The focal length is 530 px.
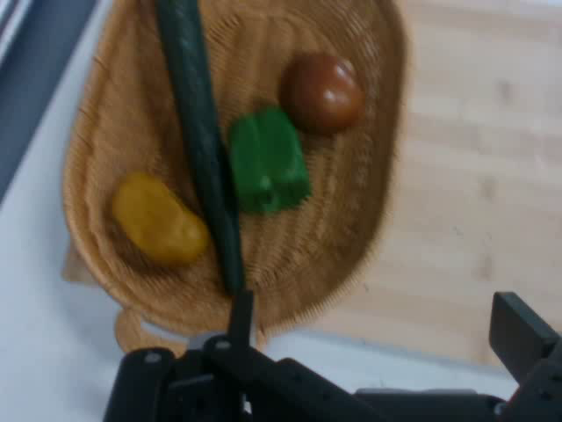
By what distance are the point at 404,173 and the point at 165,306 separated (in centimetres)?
23.8

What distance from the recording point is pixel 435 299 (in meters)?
0.450

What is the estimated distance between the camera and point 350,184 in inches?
17.65

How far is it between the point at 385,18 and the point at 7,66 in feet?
1.572

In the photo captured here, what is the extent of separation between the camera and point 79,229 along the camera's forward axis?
1.356ft

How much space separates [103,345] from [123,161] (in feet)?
0.519

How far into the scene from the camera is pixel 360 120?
0.455 m

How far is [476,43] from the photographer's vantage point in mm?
511

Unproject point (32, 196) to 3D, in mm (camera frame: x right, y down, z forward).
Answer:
(-235, -13, 506)

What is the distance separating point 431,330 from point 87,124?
0.332 m

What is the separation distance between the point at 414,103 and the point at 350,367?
246 mm

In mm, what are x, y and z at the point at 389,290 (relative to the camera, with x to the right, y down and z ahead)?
(92, 68, 454)

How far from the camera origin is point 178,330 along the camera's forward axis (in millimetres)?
391

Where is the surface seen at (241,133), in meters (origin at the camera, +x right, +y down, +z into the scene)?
(-0.032, -0.063, 0.433)

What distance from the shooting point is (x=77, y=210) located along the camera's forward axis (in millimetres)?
419

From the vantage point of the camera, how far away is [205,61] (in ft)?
1.441

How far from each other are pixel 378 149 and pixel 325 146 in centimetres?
5.2

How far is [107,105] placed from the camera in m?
0.460
